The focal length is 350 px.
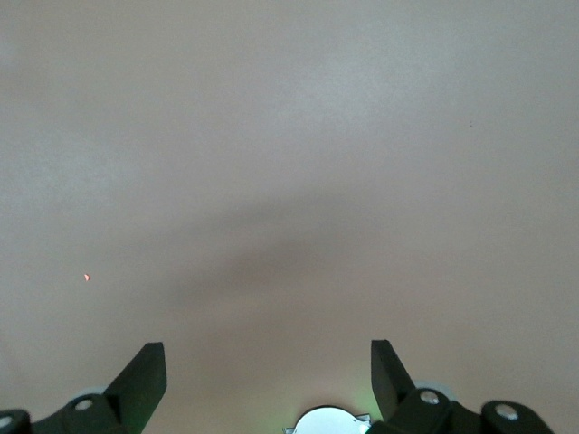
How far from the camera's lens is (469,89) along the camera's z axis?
1.883ft

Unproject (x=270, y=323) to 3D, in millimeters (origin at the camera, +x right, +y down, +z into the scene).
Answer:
(-43, 207, 691)

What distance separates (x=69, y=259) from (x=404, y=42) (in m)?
0.731

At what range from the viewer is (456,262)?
642 millimetres

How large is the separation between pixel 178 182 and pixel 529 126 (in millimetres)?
614

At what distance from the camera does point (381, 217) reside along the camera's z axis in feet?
2.072

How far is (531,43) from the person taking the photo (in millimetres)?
553

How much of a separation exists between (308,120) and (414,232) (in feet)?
0.909

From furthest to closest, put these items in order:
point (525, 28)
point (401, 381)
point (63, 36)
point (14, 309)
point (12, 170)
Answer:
point (14, 309) > point (12, 170) > point (63, 36) > point (525, 28) > point (401, 381)

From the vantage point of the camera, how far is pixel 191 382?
2.403ft

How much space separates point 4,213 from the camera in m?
0.668

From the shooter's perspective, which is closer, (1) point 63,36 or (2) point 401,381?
(2) point 401,381

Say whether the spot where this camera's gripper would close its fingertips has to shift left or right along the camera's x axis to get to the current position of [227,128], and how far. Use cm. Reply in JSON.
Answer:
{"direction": "left", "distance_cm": 10.1}

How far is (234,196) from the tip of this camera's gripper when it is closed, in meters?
0.493

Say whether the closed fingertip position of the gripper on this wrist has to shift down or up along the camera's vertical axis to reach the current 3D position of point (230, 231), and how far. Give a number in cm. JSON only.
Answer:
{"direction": "up", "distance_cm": 3.5}

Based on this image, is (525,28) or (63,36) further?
(63,36)

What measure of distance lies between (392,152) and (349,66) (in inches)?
6.31

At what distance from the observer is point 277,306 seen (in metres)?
0.682

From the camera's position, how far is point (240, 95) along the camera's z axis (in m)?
0.597

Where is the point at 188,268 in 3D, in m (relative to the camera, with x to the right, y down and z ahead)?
(-0.199, 0.096, 0.674)

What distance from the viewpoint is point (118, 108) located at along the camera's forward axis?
2.010 feet

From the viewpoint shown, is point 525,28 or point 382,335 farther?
point 382,335

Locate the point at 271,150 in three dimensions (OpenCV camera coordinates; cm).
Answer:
(-3.5, -11.9, 61.5)

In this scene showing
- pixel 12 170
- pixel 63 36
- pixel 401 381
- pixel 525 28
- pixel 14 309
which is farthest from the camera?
pixel 14 309

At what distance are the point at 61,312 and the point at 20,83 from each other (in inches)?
17.41

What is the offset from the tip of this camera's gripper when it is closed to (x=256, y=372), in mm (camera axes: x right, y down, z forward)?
(-62, 259, 555)

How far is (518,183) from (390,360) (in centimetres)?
60.7
